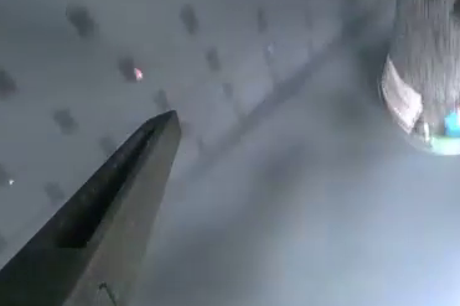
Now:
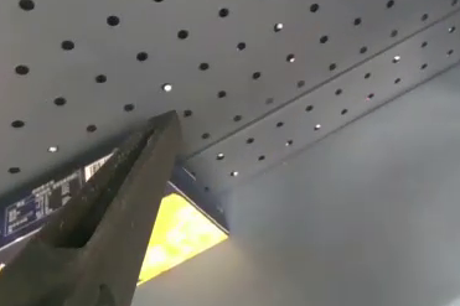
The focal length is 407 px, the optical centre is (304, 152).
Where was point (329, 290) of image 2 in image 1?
out of view
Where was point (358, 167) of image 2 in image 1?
[244, 230]
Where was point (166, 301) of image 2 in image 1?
out of view
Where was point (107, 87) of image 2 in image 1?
out of view
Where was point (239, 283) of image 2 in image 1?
out of view
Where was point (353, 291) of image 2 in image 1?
out of view
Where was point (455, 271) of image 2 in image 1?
out of view
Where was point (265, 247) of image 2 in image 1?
out of view
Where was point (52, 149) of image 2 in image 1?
out of view
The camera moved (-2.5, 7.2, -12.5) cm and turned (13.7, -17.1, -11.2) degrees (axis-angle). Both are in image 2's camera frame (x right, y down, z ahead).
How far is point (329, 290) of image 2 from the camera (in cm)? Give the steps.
In image 1: out of view, so can't triangulate
Estimated depth: about 26.6 cm
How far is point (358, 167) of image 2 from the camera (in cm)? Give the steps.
In image 1: (244, 230)
Lens distortion: small
Corrected for the turn = (244, 230) rotated by (-13.7, 17.1, 11.2) degrees = (341, 335)
Shift in y = 335 - 167 = 168 px
Pixels from centre = 335 - 152 = 183 px
Depth = (focal length * move down - pixels from centre * move ahead) / shift = (407 * 7.2 - 183 * (-12.5)) / 168 = (2930.4 - (-2287.5)) / 168 = 5217.9 / 168 = 31.1 cm
